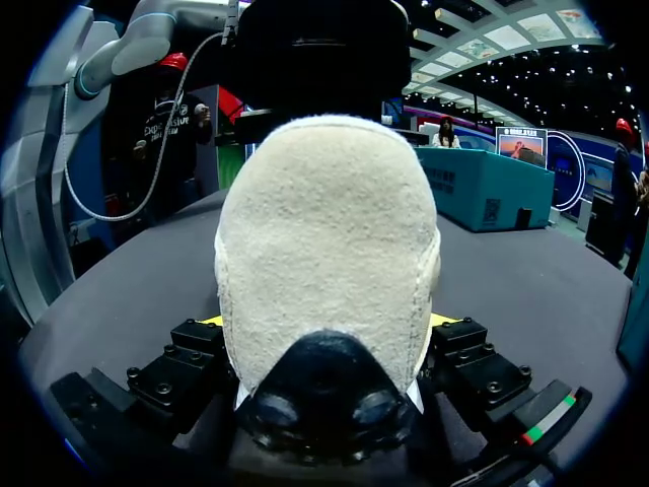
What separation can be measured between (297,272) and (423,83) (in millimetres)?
8055

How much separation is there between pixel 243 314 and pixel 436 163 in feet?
1.577

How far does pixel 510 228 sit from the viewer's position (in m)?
0.312

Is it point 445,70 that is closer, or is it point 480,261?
point 480,261

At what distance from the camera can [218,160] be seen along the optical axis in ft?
13.678

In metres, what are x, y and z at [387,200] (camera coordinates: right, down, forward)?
(0.016, -0.009, 0.057)

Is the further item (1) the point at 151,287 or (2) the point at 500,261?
(2) the point at 500,261

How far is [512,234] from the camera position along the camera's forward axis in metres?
0.296

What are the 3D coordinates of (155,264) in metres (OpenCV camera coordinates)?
(-0.222, 0.040, 0.208)

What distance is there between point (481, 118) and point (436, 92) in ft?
6.588

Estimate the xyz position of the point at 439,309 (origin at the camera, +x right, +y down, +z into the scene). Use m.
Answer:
(0.090, 0.062, 0.150)

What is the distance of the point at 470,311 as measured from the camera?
14.2 cm

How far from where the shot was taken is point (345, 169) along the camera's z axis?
0.182 feet

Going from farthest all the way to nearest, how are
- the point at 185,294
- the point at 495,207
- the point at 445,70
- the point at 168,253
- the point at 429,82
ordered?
the point at 429,82 → the point at 445,70 → the point at 495,207 → the point at 168,253 → the point at 185,294

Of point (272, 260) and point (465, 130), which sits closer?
point (272, 260)

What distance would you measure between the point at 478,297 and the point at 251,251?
0.639 ft

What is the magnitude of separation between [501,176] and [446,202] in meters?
0.138

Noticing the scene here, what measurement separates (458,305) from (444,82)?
8.191 m

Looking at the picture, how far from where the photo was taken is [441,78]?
5017mm

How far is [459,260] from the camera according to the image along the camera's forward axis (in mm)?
225

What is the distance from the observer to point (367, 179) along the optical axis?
0.056 m

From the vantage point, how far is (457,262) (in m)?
0.222

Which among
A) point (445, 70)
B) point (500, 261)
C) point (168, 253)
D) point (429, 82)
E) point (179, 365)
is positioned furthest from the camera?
point (429, 82)
